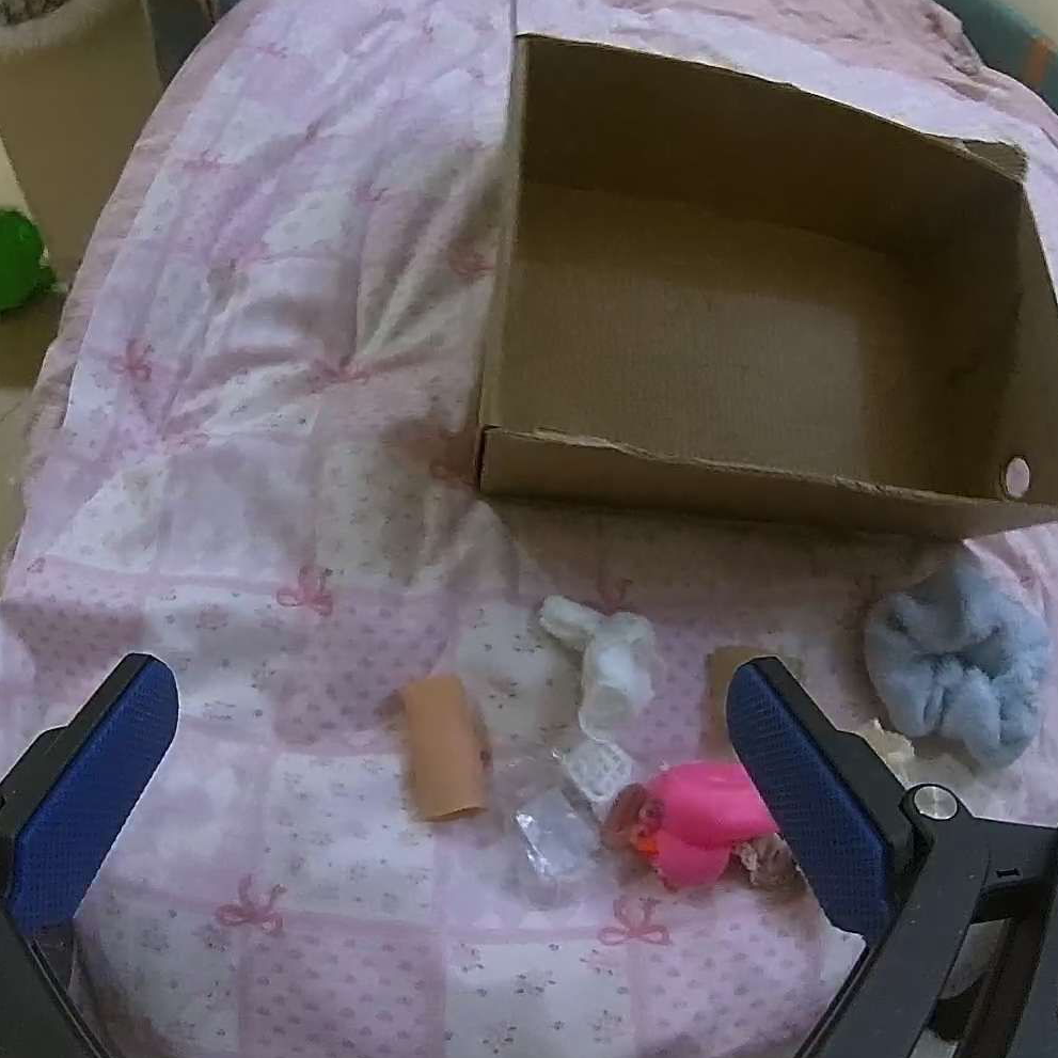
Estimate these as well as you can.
**In the picture, if the bright pink soft toy slid a little to the left, would the sideways gap between the bright pink soft toy and the tan tube widen?
(a) yes
(b) no**
b

**Suppose the tan tube stays put and the bright pink soft toy is blown away from it. Would the bright pink soft toy drift to the right in the photo?
(a) no
(b) yes**
b

**Going by the picture, should the fluffy light-blue cloth at pixel <957, 669> be shifted left or right to make it less off-centre?
(a) left
(b) right**
a

**To get the fluffy light-blue cloth at pixel <957, 669> centred in the shot as soon as possible, should the camera turn left or right?
(a) left
(b) right**
b

